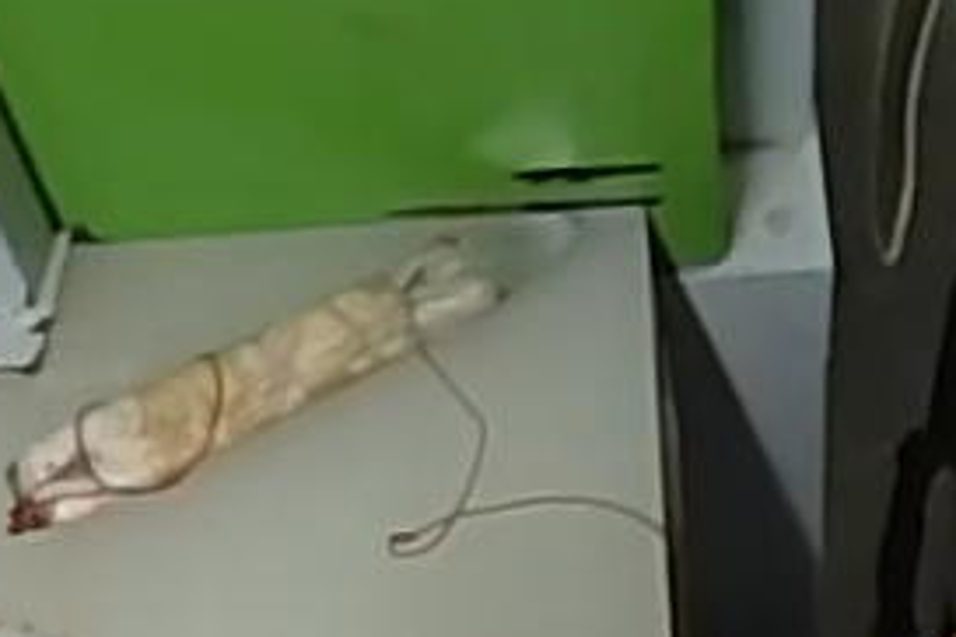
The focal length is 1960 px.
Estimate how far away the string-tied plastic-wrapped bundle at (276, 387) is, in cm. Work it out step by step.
Opposite edges: (11, 502), (491, 275)
Actual size ~ 14.4 cm
Apparent size = sqrt((491 - 11)**2 + (502 - 275)**2) = 531 px
Depth = focal length * actual size / apparent size = 1960 * 14.4 / 531 = 53.2 cm
